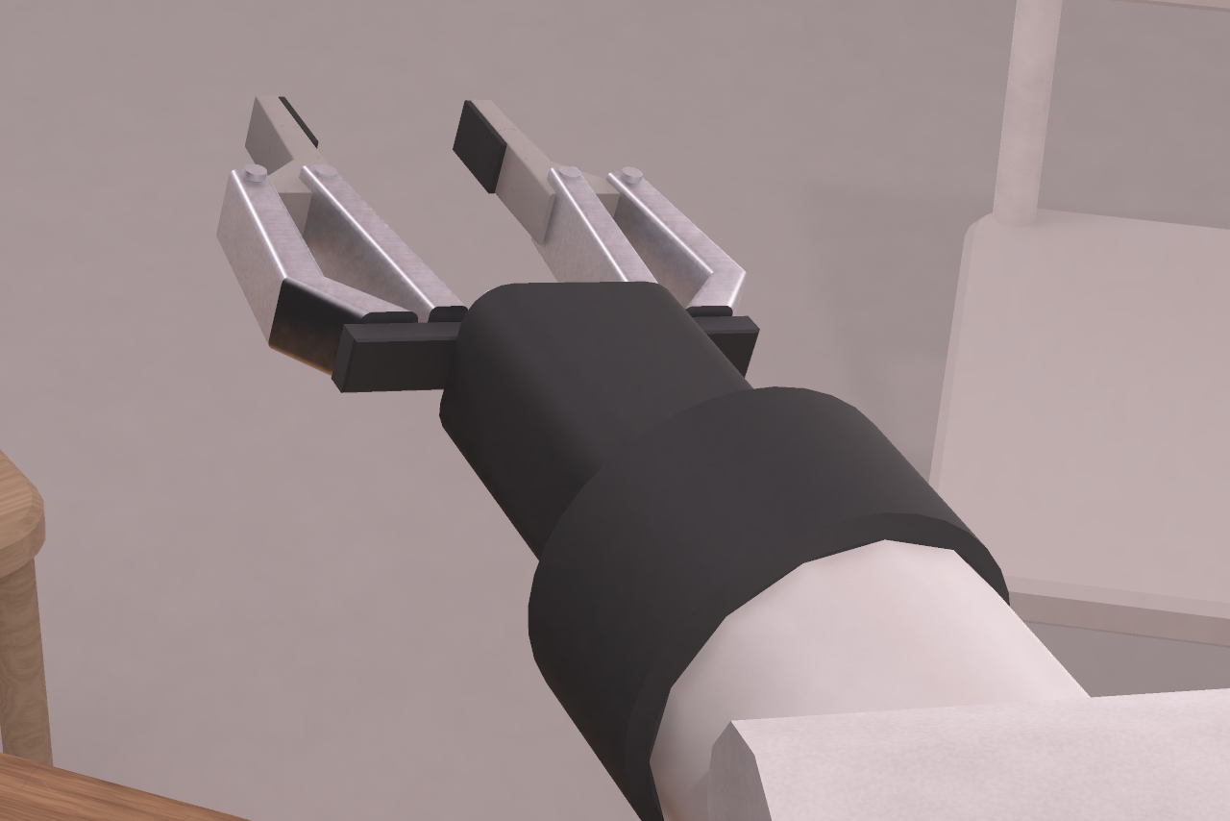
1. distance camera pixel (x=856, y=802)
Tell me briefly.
From the viewpoint of this photo, pixel (x=856, y=802) is 16.9 in away.
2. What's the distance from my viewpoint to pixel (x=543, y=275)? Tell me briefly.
Pixel (x=543, y=275) lies at roughly 111.1 in from the camera.
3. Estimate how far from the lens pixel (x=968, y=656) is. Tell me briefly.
The z-distance from the camera to pixel (x=968, y=656) is 18.5 in.
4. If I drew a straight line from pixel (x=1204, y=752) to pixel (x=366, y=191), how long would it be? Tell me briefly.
Between pixel (x=1204, y=752) and pixel (x=366, y=191), the distance is 99.7 in.
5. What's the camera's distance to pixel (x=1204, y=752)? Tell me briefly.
Relative to the camera, pixel (x=1204, y=752) sits at a depth of 17.3 in.
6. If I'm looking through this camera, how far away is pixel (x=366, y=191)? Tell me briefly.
In camera coordinates, pixel (x=366, y=191) has a depth of 115.7 in.
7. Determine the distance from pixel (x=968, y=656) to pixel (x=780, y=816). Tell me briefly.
The distance from pixel (x=968, y=656) to pixel (x=780, y=816) is 2.2 in.
